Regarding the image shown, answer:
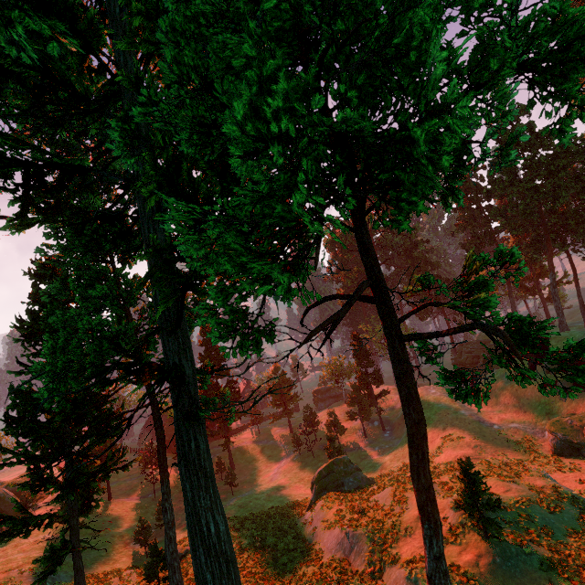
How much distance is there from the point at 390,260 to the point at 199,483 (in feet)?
210

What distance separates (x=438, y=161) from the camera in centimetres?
303

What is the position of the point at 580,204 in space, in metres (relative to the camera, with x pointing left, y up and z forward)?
(-42.58, 13.02, 43.19)

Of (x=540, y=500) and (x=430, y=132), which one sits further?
(x=540, y=500)

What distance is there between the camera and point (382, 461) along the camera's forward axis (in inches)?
1449

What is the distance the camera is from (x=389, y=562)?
1450 cm

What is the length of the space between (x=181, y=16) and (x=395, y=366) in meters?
8.76

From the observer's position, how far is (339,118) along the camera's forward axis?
3.31 meters

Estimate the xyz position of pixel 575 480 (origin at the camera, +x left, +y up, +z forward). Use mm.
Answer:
(-20659, -13717, 21359)

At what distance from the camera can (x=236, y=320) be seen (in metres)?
6.09

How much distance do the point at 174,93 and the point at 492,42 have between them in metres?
7.22

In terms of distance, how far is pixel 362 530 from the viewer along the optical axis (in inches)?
664

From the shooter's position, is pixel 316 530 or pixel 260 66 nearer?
pixel 260 66

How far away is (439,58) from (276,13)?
3497 millimetres

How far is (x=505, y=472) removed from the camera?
20.5m

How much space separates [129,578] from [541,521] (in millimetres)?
29532

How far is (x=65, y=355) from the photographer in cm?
1547

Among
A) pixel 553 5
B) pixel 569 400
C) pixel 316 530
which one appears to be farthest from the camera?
pixel 569 400

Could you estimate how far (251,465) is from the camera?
49.8m

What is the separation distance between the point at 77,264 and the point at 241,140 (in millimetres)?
19147

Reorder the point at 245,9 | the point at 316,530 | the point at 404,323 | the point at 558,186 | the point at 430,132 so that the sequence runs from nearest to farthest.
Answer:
1. the point at 430,132
2. the point at 245,9
3. the point at 316,530
4. the point at 558,186
5. the point at 404,323

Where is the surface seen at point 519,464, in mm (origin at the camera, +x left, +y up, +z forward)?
(-17084, -12959, 22000)

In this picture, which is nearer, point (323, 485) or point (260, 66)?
point (260, 66)
